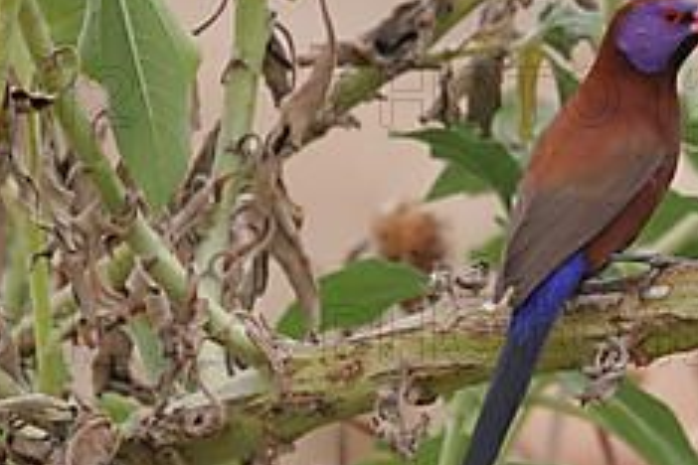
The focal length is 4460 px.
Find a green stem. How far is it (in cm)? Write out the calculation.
Position in the image: (120, 195)
Opposite edges: (19, 7), (255, 365)
Apparent span = sqrt((255 - 19)^2 + (365 - 7)^2) = 429 px
Actual span ≈ 9.9 cm
Distance from the camera = focal length * actual span / apparent span = 4460 * 9.9 / 429 = 102.9 cm
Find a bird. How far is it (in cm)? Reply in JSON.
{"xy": [586, 201], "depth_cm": 114.3}
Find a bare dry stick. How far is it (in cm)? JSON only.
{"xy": [660, 323], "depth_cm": 103.9}
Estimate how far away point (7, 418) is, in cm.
104.0
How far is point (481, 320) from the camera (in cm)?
107.0
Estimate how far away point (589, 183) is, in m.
1.15
